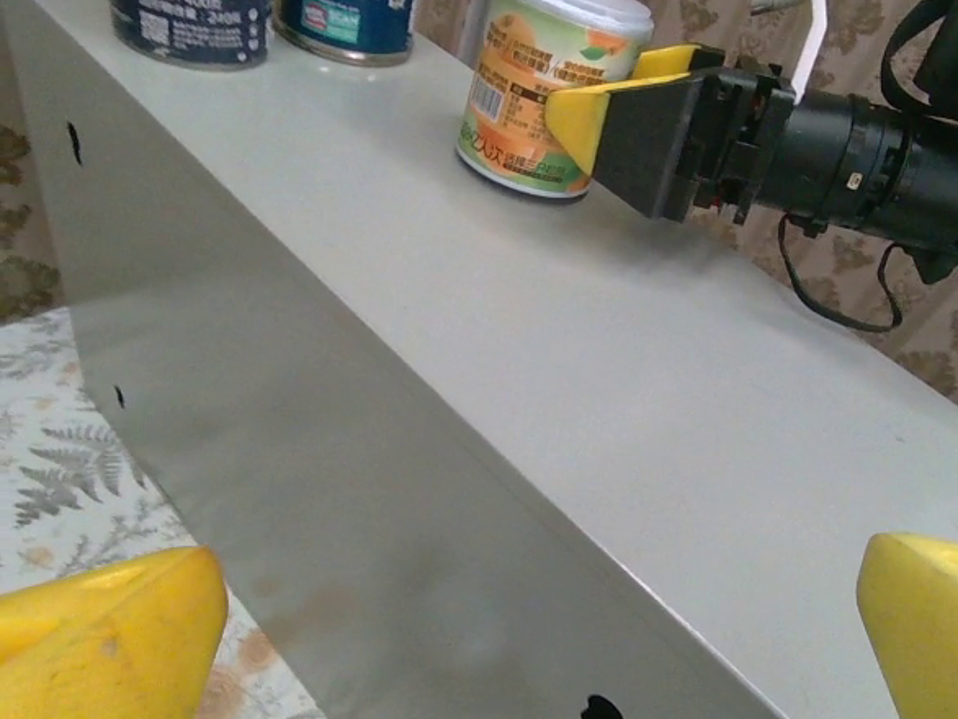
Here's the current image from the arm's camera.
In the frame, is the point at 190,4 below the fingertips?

No.

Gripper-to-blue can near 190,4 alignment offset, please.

15.7 centimetres to the left and 8.4 centimetres up, then it's aligned.

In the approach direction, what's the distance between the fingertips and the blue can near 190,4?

Roughly 25.6 centimetres.

